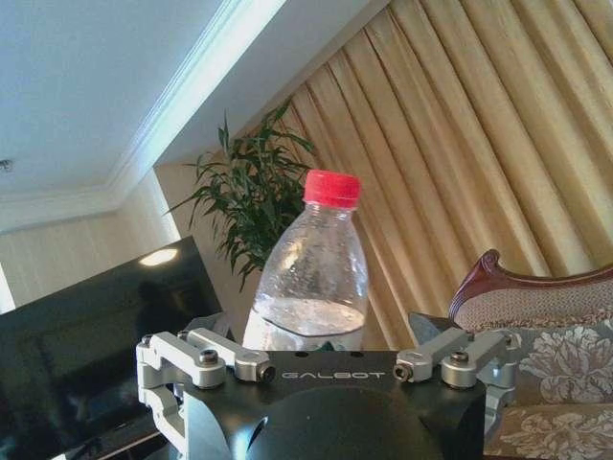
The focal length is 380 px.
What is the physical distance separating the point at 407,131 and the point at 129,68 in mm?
1612

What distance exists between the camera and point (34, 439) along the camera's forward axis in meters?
2.00

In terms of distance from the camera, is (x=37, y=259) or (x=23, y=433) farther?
(x=37, y=259)

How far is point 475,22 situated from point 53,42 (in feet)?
6.62

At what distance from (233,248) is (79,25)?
51.55 inches

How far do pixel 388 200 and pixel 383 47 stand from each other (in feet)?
3.04

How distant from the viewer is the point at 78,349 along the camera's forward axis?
2.21 meters

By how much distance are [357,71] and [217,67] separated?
2.915 ft

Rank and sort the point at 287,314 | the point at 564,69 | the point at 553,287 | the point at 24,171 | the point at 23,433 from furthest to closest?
the point at 24,171, the point at 23,433, the point at 564,69, the point at 553,287, the point at 287,314

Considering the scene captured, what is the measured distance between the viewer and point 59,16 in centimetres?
155.4

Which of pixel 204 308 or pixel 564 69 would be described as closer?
pixel 564 69

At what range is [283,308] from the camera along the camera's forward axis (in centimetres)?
21.2

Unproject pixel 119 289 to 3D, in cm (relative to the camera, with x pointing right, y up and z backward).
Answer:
(-113.7, -35.7, -232.6)

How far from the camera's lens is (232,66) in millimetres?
1985

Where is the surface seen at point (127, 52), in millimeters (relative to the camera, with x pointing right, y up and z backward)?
(-890, 925, -1904)

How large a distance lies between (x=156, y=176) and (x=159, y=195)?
0.440 feet

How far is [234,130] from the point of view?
2.76m

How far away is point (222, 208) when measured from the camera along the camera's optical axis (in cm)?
224.2

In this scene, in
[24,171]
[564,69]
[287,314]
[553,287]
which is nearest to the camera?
[287,314]

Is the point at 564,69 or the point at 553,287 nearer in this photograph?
the point at 553,287

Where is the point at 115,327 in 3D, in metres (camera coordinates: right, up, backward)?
(-1.139, -0.579, -2.278)

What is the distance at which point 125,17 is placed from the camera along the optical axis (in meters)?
1.70

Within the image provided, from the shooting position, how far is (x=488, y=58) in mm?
1881
